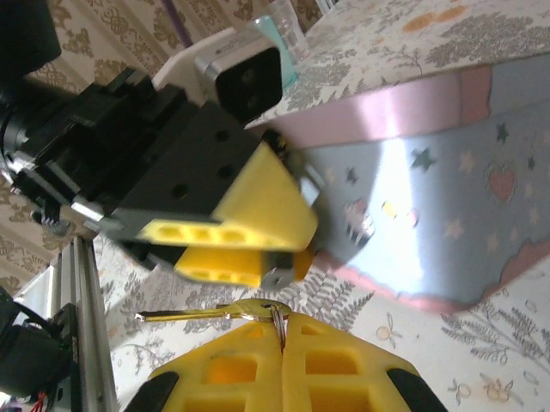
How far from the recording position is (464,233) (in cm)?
9.2

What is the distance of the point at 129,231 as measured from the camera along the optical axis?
0.13 meters

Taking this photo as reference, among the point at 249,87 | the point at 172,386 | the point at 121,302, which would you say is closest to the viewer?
the point at 172,386

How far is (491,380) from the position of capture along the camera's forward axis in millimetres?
168

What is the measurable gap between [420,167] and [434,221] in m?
0.02

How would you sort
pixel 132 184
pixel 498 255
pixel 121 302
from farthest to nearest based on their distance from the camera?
pixel 121 302
pixel 132 184
pixel 498 255

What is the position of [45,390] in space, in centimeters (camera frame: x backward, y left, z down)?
(-35.1, 24.6, 19.6)

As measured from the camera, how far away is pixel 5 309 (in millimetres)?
334

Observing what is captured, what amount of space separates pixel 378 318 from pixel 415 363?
0.116 ft

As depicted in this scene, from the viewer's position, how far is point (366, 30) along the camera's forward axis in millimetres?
511

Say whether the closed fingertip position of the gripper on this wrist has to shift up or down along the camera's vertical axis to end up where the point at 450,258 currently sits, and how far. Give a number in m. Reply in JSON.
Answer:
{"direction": "up", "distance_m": 0.021}

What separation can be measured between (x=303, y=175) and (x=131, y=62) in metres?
0.59

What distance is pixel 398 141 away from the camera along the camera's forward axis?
91 mm

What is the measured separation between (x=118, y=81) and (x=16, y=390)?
385mm

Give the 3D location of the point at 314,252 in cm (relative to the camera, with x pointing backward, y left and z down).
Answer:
(-15.1, -1.6, 2.1)

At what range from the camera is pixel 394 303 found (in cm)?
22.1

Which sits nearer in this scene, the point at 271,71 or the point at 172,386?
the point at 172,386

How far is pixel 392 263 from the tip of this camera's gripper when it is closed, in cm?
4.4

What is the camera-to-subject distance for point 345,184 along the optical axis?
4.61 inches

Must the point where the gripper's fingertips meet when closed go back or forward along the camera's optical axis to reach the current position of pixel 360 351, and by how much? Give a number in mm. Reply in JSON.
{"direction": "back", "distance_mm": 23}

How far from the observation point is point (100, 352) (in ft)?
1.21

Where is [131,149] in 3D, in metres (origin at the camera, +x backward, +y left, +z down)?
(-0.135, 0.059, -0.023)

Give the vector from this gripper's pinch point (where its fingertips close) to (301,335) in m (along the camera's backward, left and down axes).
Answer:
(0.015, -0.004, -0.005)

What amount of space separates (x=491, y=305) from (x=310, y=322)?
15.6 cm

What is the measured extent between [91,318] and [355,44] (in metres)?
0.53

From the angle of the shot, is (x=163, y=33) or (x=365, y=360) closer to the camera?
(x=365, y=360)

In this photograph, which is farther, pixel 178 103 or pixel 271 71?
pixel 271 71
